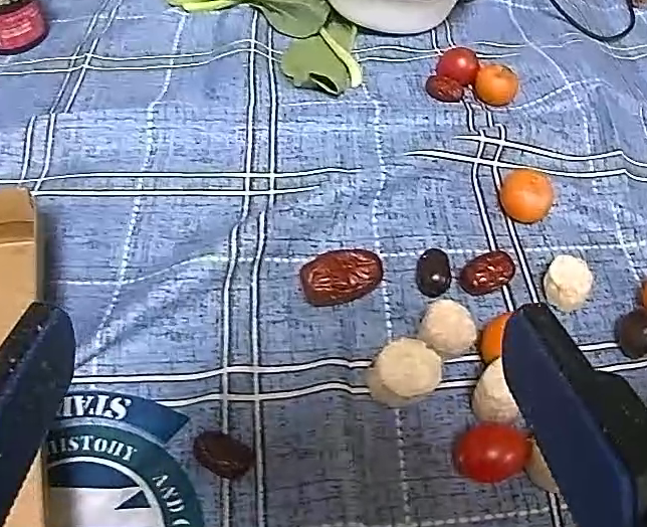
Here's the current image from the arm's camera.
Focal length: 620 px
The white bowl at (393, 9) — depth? 452 mm.
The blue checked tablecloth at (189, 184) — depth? 384 mm.
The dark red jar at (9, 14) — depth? 446 mm.
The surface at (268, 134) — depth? 413 mm.
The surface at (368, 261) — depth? 326 mm.
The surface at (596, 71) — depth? 433 mm.
